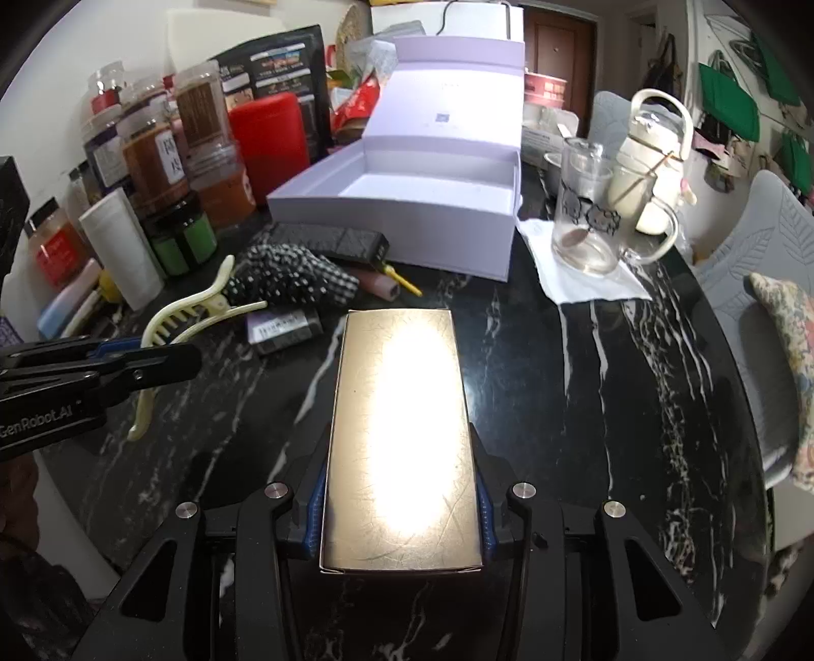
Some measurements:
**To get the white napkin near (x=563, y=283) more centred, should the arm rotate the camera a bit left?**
No.

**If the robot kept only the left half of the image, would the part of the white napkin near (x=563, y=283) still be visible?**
No.

